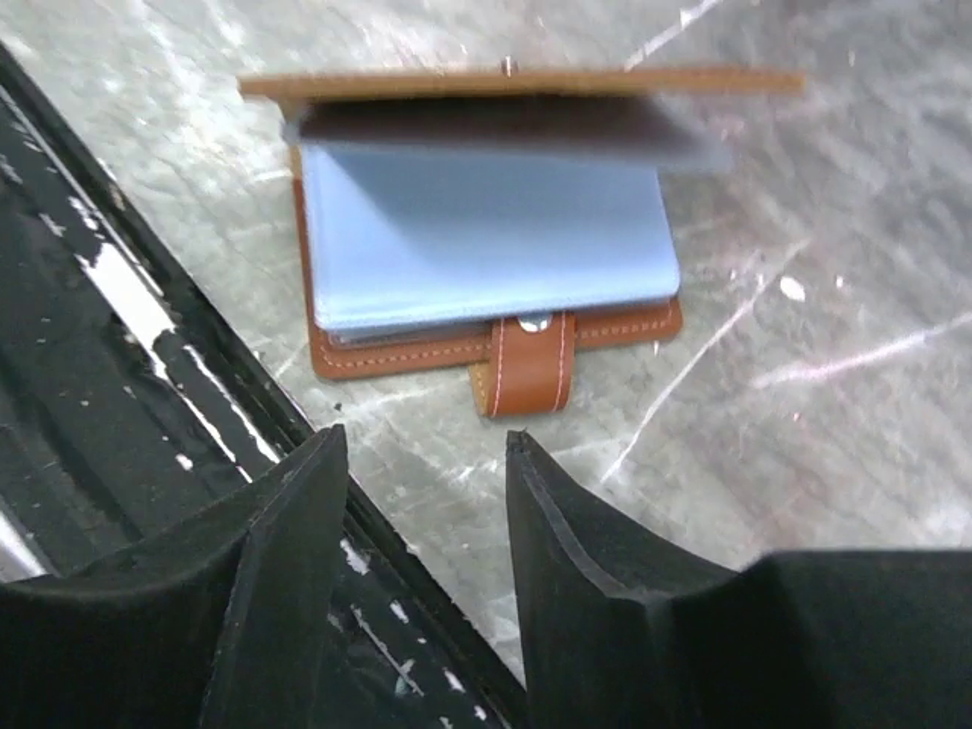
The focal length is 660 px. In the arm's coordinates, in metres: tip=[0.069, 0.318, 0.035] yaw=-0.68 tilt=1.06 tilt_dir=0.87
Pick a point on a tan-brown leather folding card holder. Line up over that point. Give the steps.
Tan-brown leather folding card holder: pixel (491, 258)
Where the gripper would land: (421, 450)
Gap right in the picture ≈ 0.017 m
Gap up in the picture ≈ 0.047 m
Picture right, in the arm's axes = (cos(yaw), sin(yaw)) = (cos(-0.68), sin(-0.68)) = (0.778, -0.629)
Picture up, in the arm's axes = (-sin(yaw), cos(yaw)) = (0.629, 0.778)
Move = gap right × picture right + gap up × picture up = 0.017 × (0.778, -0.629) + 0.047 × (0.629, 0.778) = (0.043, 0.026) m
New position = tip + move = (0.069, 0.318) + (0.043, 0.026) = (0.112, 0.344) m
Distance to move = √(0.043² + 0.026²) = 0.050 m
Already lined up (within 0.02 m)? 0.050 ≥ 0.02, so no
